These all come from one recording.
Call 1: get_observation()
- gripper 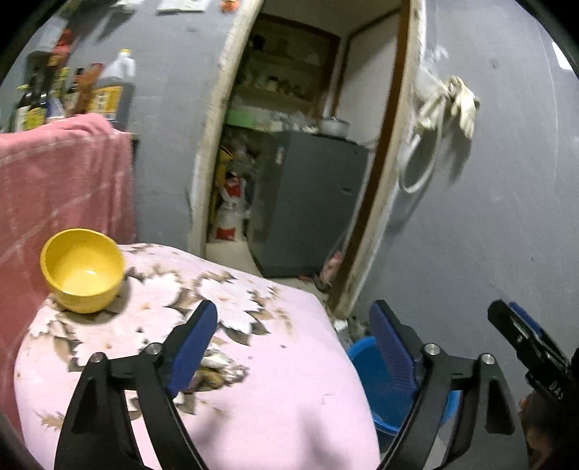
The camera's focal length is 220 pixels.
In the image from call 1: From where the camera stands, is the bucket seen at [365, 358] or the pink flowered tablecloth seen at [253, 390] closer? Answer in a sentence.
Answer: It looks like the pink flowered tablecloth is nearer.
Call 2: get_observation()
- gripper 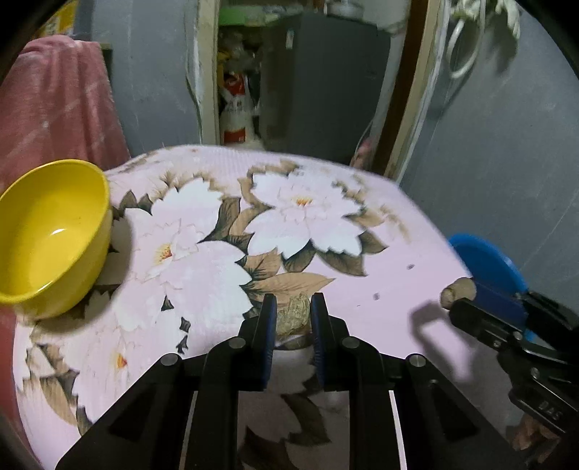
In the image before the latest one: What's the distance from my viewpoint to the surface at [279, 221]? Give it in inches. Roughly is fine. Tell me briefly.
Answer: Close to 46in.
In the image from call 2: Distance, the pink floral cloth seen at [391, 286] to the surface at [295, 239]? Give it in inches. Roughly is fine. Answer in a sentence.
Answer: That's roughly 3in.
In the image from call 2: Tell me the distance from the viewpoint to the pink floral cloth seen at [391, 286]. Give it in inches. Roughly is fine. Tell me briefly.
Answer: Roughly 7in from the viewpoint.
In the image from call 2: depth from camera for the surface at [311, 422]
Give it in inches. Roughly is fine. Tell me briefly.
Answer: Somewhere near 4in.
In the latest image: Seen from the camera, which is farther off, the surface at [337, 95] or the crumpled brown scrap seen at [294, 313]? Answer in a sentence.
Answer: The surface at [337, 95] is more distant.
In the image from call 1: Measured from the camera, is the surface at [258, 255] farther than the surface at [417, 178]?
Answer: yes
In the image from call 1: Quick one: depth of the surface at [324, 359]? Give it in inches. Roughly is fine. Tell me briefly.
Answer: 11in, roughly.
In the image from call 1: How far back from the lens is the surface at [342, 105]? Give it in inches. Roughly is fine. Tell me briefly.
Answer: Somewhere near 60in.
